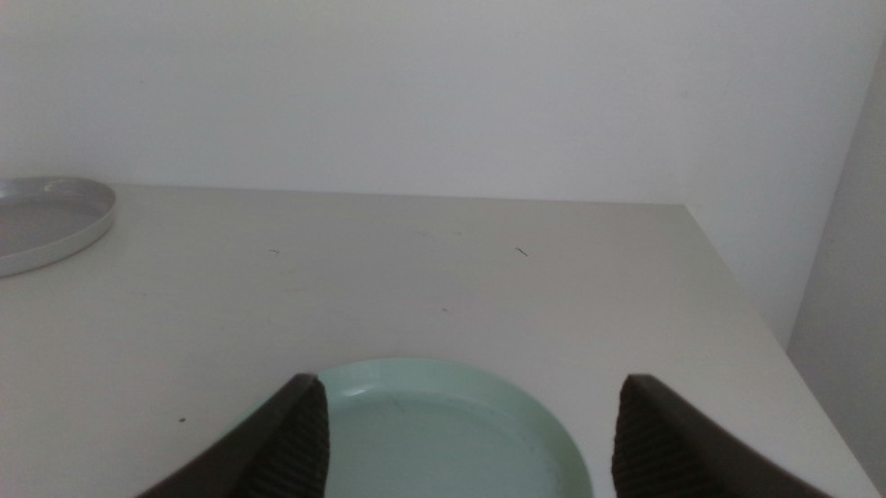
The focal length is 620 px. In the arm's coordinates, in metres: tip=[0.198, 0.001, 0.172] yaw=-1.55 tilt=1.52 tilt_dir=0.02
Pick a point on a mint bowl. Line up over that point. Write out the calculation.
Mint bowl: pixel (432, 432)
Going straight down, the gripper lands: below the picture
Gap right in the picture ≈ -0.016 m
Gap up in the picture ≈ 0.179 m
Picture right, in the arm's axes = (cos(yaw), sin(yaw)) = (cos(-1.55), sin(-1.55)) = (0.021, -1.000)
Picture up, in the arm's axes = (-sin(yaw), cos(yaw)) = (1.000, 0.021)
Move = gap right × picture right + gap up × picture up = -0.016 × (0.021, -1.000) + 0.179 × (1.000, 0.021) = (0.179, 0.020) m
Target = tip + move = (0.198, 0.001) + (0.179, 0.020) = (0.377, 0.021) m
Distance to move = √(0.179² + 0.020²) = 0.180 m
Lined up before moving (within 0.02 m)? 0.180 ≥ 0.02, so no
